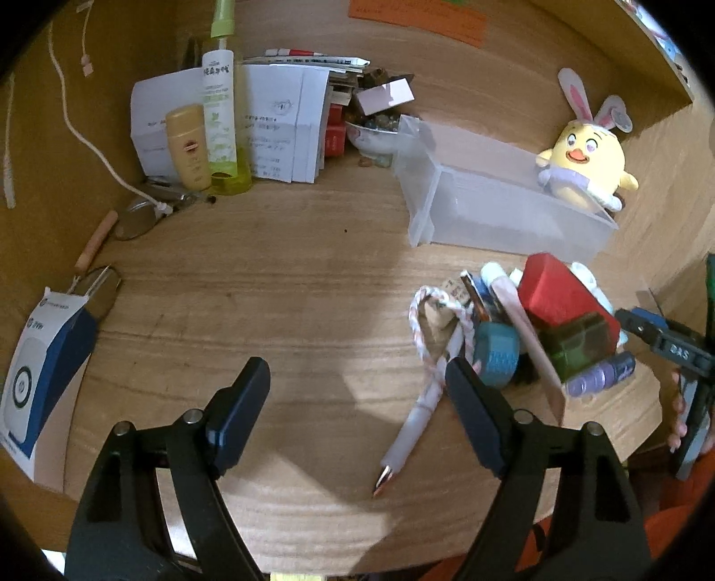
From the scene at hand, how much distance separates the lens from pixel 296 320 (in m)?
0.174

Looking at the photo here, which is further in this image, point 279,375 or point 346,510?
point 279,375

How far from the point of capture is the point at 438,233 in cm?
23.1

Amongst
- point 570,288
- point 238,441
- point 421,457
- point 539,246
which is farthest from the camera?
point 539,246

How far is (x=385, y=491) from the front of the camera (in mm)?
110

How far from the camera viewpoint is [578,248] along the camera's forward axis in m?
0.240

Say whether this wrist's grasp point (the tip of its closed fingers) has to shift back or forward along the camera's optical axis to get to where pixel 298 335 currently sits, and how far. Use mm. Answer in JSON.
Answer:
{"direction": "forward", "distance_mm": 36}

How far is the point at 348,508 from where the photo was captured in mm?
102

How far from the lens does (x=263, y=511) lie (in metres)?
0.095

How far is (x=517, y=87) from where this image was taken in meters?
0.316

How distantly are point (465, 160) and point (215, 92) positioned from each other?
0.310 metres

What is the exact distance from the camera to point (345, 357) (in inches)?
6.32

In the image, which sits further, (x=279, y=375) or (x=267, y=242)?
(x=267, y=242)

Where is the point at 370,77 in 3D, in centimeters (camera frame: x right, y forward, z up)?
(1.9, 29.5, 29.1)

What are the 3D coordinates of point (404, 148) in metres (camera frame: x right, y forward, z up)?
(0.052, 0.269, 0.154)

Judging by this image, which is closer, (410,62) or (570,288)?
(570,288)

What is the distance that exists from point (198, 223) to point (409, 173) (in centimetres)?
21.3

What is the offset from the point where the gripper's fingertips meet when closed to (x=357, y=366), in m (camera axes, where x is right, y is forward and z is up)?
(0.001, 0.027, -0.011)

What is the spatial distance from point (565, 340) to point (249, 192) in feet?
1.044

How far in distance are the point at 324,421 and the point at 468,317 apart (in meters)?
0.111

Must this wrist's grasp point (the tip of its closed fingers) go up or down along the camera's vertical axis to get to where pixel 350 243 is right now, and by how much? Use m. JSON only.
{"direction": "up", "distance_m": 0.073}

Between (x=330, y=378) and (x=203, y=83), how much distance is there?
0.275 meters

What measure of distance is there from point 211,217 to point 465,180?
0.760ft

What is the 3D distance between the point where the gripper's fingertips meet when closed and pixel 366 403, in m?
0.031

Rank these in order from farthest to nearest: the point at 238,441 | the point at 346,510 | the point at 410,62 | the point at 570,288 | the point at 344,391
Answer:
the point at 410,62
the point at 570,288
the point at 344,391
the point at 346,510
the point at 238,441

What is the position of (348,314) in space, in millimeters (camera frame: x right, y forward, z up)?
(-6, 182, -17)

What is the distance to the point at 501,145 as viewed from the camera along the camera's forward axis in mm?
297
